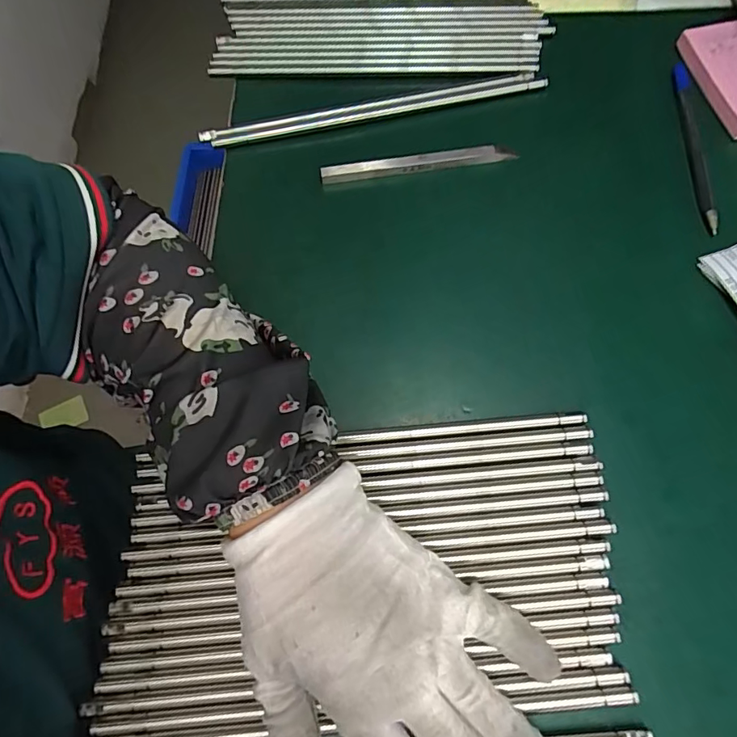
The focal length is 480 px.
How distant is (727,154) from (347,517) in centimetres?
35.3

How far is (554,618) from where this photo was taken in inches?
9.22

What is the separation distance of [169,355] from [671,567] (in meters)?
0.269

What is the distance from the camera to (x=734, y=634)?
0.237m

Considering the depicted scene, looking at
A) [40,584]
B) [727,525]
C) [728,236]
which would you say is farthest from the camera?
[728,236]

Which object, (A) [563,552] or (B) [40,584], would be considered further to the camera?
(A) [563,552]

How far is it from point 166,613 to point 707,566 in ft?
0.894

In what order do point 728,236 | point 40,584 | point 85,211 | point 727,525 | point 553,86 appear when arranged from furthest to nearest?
point 553,86 → point 728,236 → point 727,525 → point 85,211 → point 40,584

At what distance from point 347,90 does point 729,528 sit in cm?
38.1

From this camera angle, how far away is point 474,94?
357 mm

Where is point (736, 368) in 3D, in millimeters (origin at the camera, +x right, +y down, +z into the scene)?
(214, 0, 282)

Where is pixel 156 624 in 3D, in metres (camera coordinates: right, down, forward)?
(-0.103, 0.124, 0.235)

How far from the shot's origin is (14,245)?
201mm

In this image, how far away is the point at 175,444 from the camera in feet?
0.683

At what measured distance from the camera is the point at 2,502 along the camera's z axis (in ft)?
0.663

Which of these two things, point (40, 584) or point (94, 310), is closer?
point (40, 584)

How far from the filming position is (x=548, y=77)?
0.356 metres

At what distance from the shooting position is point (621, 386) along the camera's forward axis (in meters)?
0.284

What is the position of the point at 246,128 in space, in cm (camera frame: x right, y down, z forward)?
(-8.6, -16.8, 34.0)

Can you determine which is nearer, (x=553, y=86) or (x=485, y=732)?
(x=485, y=732)

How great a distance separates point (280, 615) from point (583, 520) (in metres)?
0.157

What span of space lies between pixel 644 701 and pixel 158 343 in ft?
0.912

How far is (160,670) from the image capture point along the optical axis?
0.747 feet
